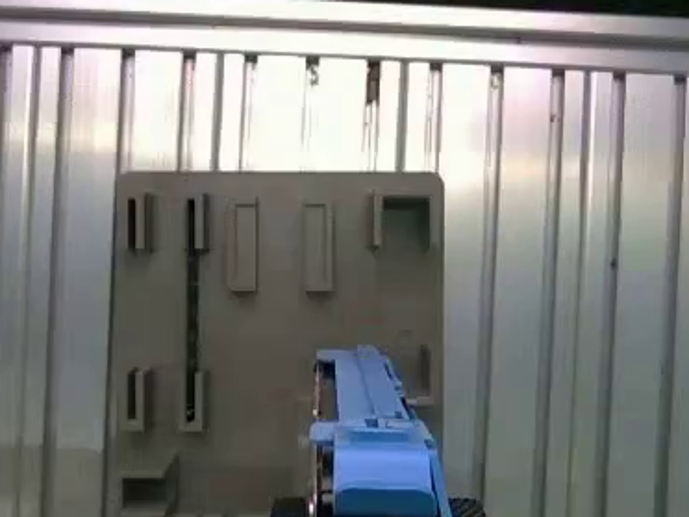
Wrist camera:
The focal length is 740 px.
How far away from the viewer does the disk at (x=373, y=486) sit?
5.0 in.
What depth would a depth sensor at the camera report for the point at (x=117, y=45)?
18.6 in.
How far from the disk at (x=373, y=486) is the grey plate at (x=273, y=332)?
13.5 in.
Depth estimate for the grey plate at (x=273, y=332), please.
18.4 in.
